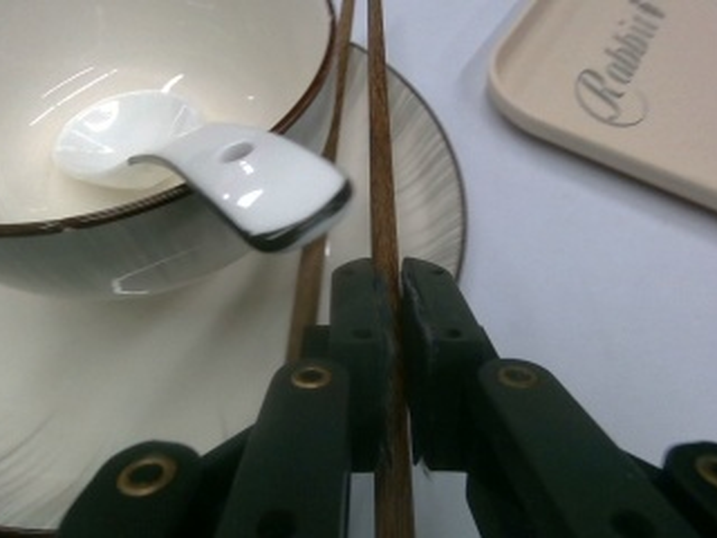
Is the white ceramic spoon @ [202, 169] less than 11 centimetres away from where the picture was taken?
Yep.
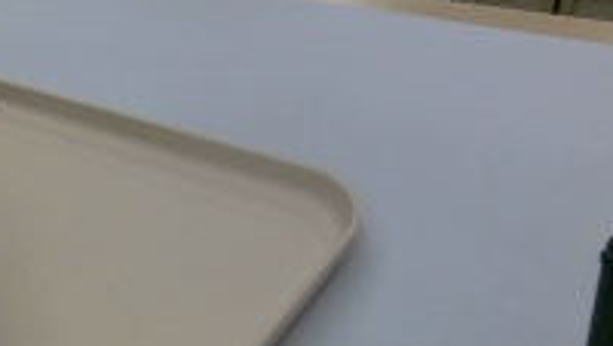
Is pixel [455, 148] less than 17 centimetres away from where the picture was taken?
Nope.
